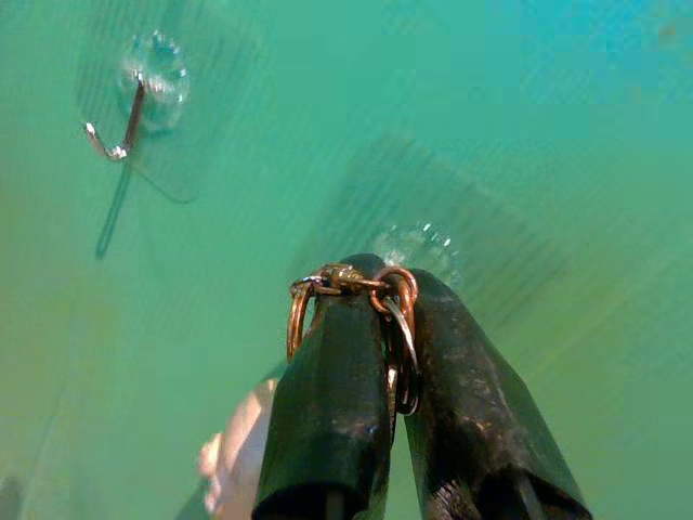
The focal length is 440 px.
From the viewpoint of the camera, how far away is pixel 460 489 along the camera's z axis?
0.059 meters

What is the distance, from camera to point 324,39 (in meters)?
0.124

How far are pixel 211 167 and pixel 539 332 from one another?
118 mm

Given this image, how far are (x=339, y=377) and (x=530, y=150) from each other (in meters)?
0.076

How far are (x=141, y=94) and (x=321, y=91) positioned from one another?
0.248 ft

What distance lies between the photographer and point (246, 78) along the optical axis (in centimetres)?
13.9

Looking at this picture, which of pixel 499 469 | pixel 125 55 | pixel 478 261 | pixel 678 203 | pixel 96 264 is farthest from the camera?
pixel 96 264

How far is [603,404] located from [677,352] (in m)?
0.022

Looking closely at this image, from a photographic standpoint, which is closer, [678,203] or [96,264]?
[678,203]

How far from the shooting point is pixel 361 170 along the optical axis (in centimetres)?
12.8

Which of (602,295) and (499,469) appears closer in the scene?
(499,469)

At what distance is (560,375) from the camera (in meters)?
0.116

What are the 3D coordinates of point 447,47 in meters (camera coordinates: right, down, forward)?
(0.026, -0.052, 0.109)

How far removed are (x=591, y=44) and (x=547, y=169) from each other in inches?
1.11

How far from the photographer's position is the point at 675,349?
0.103 meters

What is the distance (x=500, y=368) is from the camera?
6.8 cm

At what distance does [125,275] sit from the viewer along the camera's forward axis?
0.626 ft

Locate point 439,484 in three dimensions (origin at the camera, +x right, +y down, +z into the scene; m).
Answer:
(0.014, 0.034, 0.063)

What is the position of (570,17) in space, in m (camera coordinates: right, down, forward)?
(0.051, -0.053, 0.097)

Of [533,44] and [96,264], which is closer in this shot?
[533,44]

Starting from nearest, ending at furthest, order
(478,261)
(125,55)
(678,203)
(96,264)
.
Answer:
(678,203) < (478,261) < (125,55) < (96,264)

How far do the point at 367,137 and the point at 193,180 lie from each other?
7.1 cm

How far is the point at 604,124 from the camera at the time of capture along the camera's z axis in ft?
0.323
